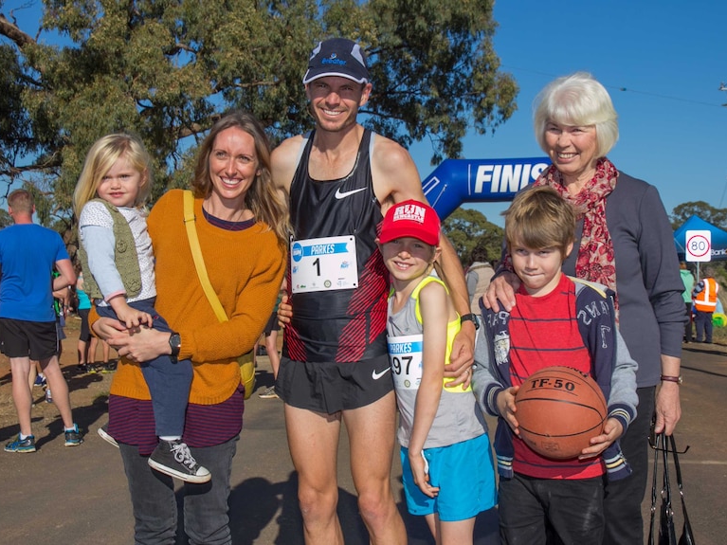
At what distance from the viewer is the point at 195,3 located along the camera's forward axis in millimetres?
18512

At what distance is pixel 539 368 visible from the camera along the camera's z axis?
2.68m

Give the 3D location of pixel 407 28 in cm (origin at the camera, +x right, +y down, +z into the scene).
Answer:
(128, -717, 2038)

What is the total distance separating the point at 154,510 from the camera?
281 centimetres

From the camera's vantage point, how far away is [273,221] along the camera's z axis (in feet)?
9.91

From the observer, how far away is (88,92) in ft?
56.9

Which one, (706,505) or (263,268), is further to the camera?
(706,505)

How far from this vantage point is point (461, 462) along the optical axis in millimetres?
2941

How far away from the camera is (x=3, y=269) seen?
6.53m

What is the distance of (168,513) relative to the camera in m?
2.84

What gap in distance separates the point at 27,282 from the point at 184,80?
38.8ft

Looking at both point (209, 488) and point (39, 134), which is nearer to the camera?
point (209, 488)

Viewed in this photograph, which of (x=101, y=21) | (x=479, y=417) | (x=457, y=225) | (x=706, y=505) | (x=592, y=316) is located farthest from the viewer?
(x=457, y=225)

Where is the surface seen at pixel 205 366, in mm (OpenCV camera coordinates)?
(-650, 385, 2850)

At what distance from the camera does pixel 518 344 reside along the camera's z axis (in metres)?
2.73

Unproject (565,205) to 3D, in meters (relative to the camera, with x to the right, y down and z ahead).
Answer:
(0.79, -0.26, 2.71)

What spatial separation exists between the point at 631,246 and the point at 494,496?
1.23 metres

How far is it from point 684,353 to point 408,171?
14633 millimetres

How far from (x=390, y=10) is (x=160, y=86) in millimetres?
7094

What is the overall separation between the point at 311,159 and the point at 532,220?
109 cm

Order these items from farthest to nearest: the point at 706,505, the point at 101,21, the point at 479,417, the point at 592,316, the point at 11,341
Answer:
1. the point at 101,21
2. the point at 11,341
3. the point at 706,505
4. the point at 479,417
5. the point at 592,316

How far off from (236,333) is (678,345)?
5.88ft

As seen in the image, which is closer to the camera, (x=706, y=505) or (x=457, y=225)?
(x=706, y=505)
